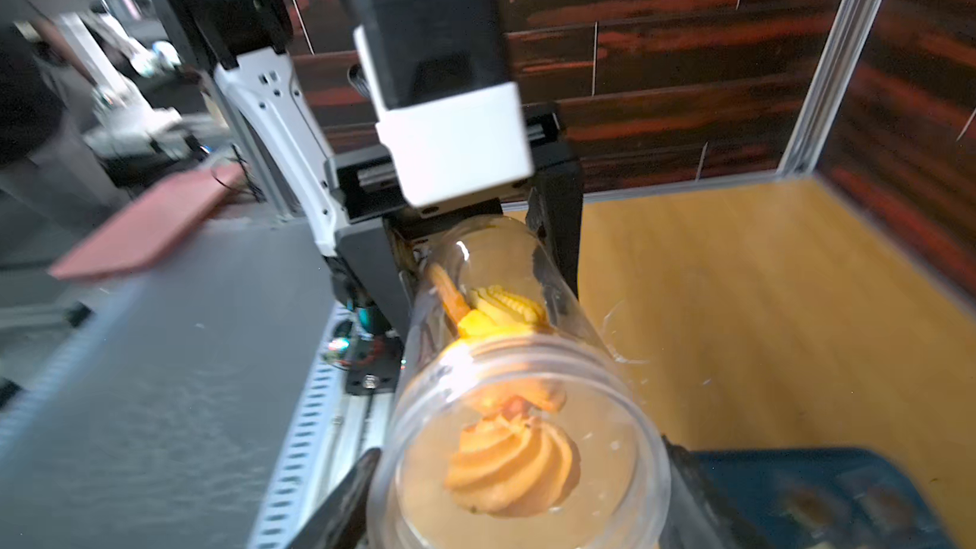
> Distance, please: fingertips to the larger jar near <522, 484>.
It's 0.3 inches.
